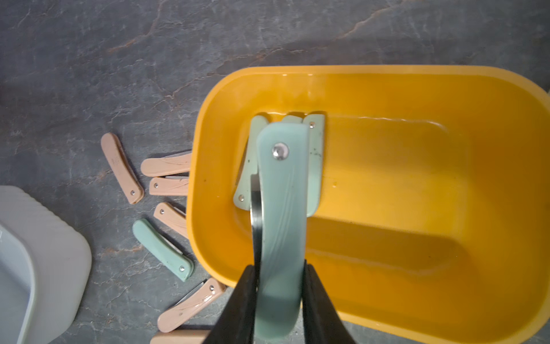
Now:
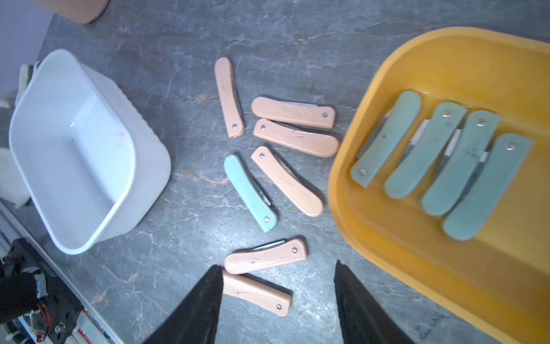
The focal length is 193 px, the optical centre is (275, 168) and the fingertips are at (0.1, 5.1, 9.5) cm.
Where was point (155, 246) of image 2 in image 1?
[98, 332]
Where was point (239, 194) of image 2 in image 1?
[153, 254]
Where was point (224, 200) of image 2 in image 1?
[145, 263]
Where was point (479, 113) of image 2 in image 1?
[309, 117]
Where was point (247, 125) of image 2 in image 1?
[146, 186]
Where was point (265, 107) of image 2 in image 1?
[152, 167]
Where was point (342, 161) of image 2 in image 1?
[196, 203]
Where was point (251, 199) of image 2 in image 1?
[163, 256]
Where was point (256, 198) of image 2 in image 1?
[168, 253]
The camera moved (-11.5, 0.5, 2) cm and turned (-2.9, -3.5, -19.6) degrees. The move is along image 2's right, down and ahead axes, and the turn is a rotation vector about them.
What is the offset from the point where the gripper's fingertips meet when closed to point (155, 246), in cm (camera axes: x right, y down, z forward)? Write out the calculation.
Same point in image 1: (98, 332)
Lens distortion: small
With the camera's turn undone = (98, 332) rotated by (2.9, 3.5, 19.6) degrees = (85, 248)
Parallax in x = 85 − 155 = -70 px
Pixels from centre = 85 − 275 = -190 px
Depth = (focal length × move right − pixels from centre × move ahead) ÷ parallax = (193 × (-11.5) − (-190) × 2) ÷ (-70) = (-2219.5 − (-380)) ÷ (-70) = -1839.5 ÷ (-70) = 26.3 cm
Right of the camera ≈ -16.3 cm
Down from the camera ≈ 9.9 cm
Offset = (right, down, depth) − fingertips = (-16.3, 9.9, 26.3) − (0.1, 5.1, 9.5) = (-16.4, 4.8, 16.8) cm
Between the fingers? no
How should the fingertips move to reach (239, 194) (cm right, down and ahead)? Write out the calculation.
Same point in image 1: (153, 254)
Lens distortion: small
With the camera's turn undone = (153, 254) rotated by (2.9, 3.5, 19.6) degrees = (152, 199)
Parallax in x = 152 − 239 = -87 px
Pixels from centre = 152 − 275 = -123 px
Depth = (focal length × move right − pixels from centre × move ahead) ÷ parallax = (193 × (-11.5) − (-123) × 2) ÷ (-87) = (-2219.5 − (-246)) ÷ (-87) = -1973.5 ÷ (-87) = 22.7 cm
Right of the camera ≈ -4.2 cm
Down from the camera ≈ 2.8 cm
Offset = (right, down, depth) − fingertips = (-4.2, 2.8, 22.7) − (0.1, 5.1, 9.5) = (-4.3, -2.3, 13.2) cm
Between the fingers? no
